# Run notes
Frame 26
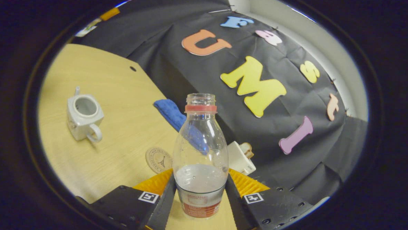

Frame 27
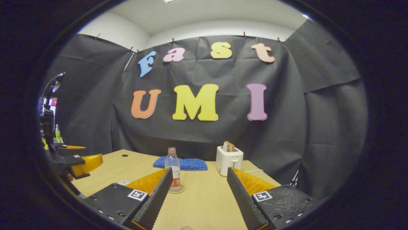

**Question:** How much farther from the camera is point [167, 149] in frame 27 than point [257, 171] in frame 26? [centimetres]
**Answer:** 25.8 centimeters

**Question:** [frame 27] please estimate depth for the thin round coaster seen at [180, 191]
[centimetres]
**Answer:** 35.0 centimeters

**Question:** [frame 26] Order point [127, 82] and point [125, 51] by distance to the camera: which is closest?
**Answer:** Point [127, 82]

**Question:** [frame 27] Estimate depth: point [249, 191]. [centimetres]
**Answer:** 7.4 centimeters

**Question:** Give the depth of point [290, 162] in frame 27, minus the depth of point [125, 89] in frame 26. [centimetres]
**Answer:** 16.7 centimeters

